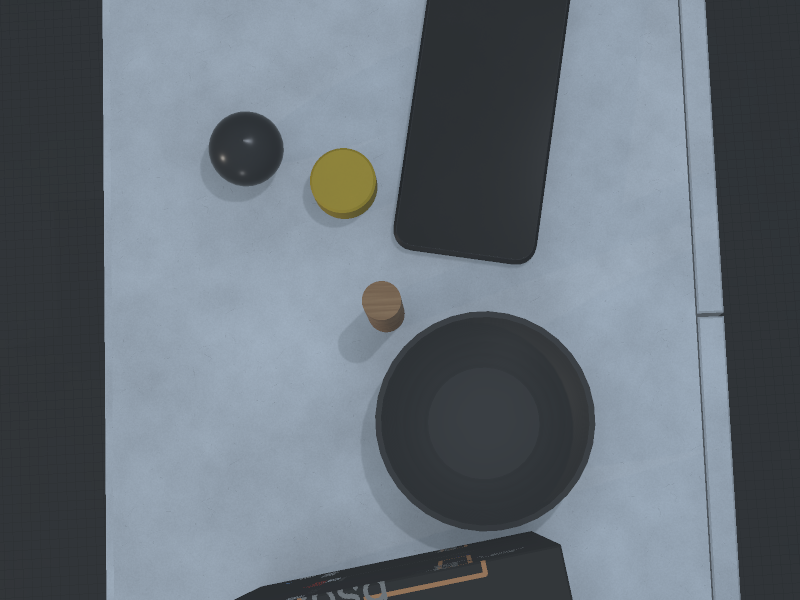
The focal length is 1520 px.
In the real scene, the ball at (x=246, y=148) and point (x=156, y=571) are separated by 8.9 inches, point to point.
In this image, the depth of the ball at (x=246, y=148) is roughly 31.0 inches.
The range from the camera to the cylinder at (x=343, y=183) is 31.6 inches.
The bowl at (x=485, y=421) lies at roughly 31.5 inches from the camera.
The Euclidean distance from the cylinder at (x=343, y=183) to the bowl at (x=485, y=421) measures 5.8 inches.
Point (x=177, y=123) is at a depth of 32.7 inches.
